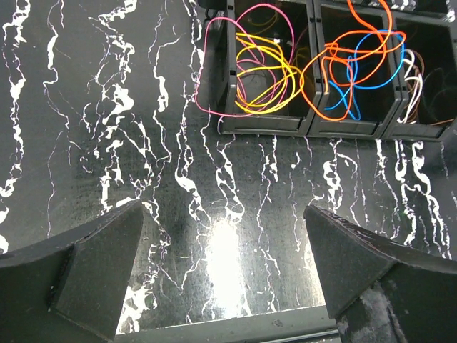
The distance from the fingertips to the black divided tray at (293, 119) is 10.0 in.
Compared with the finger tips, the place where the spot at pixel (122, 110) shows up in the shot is higher.
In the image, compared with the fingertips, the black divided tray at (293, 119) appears higher.
